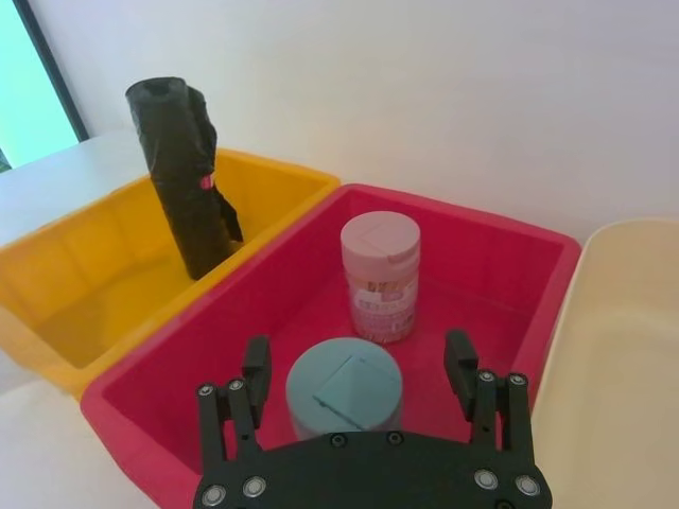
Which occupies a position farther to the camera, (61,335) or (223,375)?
(61,335)

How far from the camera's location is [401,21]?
1.077ft

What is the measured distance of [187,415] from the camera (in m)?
0.250

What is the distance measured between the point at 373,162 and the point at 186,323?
0.872 ft

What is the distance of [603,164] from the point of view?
29.8 centimetres

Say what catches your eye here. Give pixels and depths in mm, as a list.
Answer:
- blue-grey-lidded jar (342, 387): 173 mm
- pink-lidded jar (381, 270): 248 mm
- small red label (205, 182): 312 mm

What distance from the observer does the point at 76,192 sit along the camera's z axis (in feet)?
1.684

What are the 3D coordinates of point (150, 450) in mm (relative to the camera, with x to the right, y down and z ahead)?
(-80, 82, 173)

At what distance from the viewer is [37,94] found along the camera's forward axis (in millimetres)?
747

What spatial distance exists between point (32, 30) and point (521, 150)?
2.577 ft

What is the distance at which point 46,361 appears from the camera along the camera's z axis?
21.7 cm

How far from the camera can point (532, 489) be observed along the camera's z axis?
9.6 centimetres

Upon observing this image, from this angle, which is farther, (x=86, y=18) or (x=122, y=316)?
(x=86, y=18)

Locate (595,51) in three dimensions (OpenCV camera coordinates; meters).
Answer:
(0.161, -0.129, 0.261)

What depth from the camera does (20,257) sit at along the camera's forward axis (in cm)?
30.8

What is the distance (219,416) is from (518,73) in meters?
0.296

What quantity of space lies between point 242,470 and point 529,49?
307 mm

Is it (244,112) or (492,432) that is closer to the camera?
(492,432)
